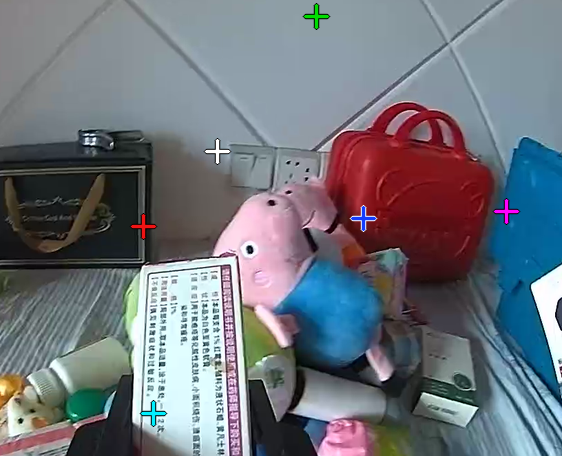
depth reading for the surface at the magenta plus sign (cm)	62.0
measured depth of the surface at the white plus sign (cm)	70.8
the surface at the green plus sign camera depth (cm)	65.6
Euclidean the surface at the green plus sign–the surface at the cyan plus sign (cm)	70.1
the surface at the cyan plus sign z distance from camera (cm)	9.5
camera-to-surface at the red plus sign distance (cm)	60.7
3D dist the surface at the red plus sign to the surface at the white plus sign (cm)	19.0
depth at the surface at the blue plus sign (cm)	64.0
